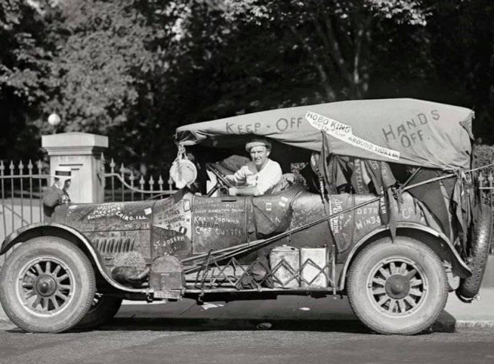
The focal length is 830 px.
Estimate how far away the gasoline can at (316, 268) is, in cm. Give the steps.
Endpoints: (315, 247), (314, 288)
Actual span: about 38.6 cm
Span in the image = sqrt((315 - 314)^2 + (288 - 247)^2) = 41 px
Distance = focal length * actual span / span in the image = 830 * 38.6 / 41 = 781.4 cm
